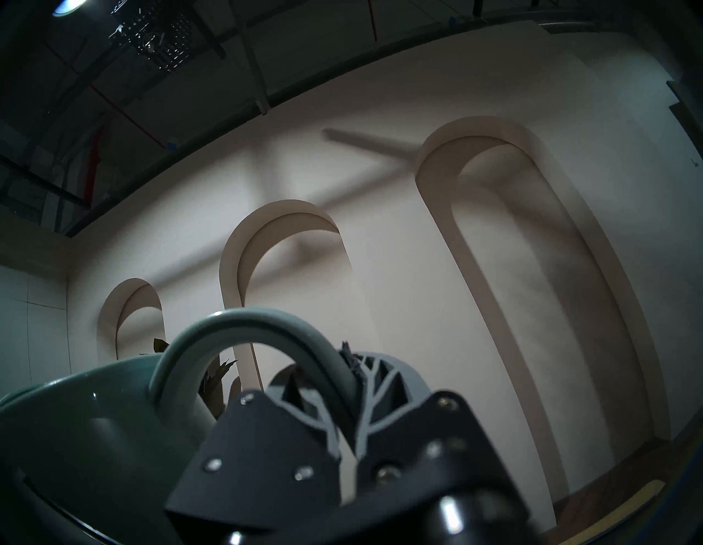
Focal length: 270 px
Looking at point (464, 370) and point (311, 179), what sits nearer the lens is point (464, 370).
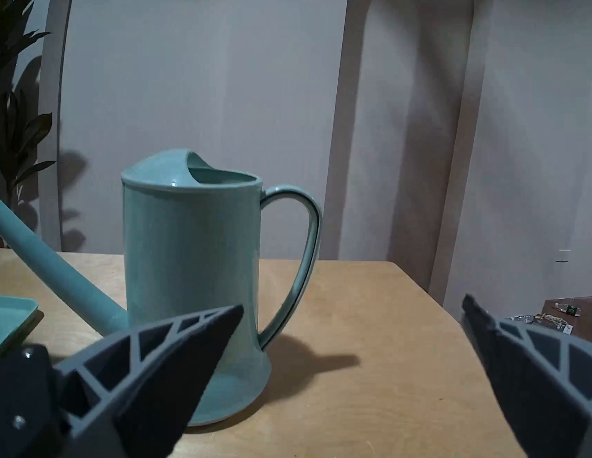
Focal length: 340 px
Looking at point (115, 213) and point (591, 306), what sits nearer the lens is point (115, 213).
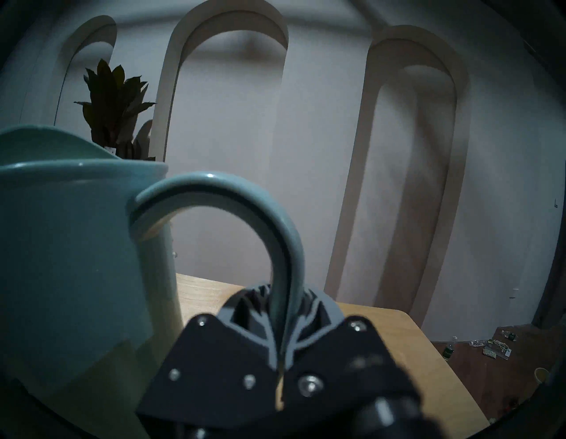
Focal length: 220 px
Looking at point (449, 246) and point (400, 282), what sits nearer the lens is point (449, 246).
